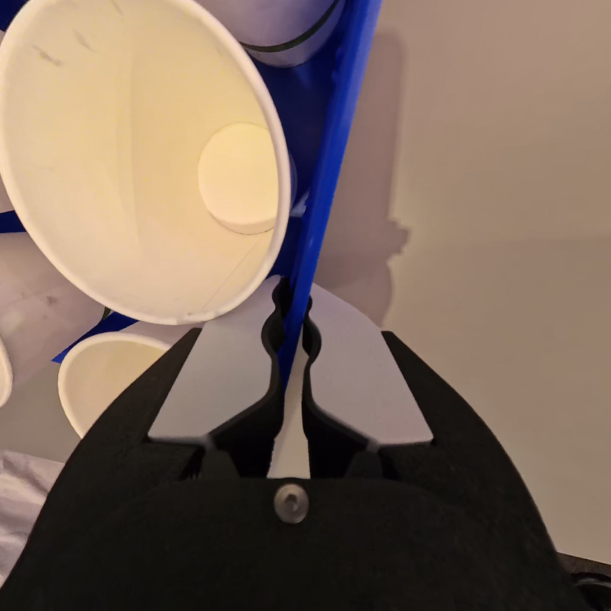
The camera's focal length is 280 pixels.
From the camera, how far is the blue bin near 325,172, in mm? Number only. 87
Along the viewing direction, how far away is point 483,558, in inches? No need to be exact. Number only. 2
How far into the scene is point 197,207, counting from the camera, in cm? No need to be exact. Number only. 15
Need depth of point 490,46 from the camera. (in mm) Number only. 143
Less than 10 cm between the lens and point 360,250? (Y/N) N
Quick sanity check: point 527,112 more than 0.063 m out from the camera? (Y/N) Y
